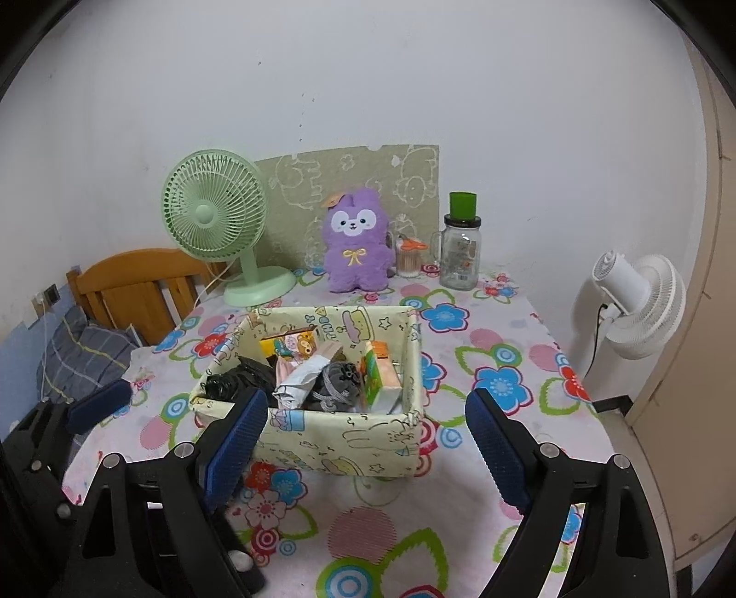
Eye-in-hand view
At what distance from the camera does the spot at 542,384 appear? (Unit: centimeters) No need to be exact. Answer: 31 centimeters
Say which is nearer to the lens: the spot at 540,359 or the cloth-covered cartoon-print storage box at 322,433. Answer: the cloth-covered cartoon-print storage box at 322,433
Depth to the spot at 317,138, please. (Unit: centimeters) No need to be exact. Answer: 53 centimeters
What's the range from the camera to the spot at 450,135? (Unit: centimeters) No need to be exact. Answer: 50 centimeters
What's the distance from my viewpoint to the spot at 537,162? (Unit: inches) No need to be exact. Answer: 20 inches
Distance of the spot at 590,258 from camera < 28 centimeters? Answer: no
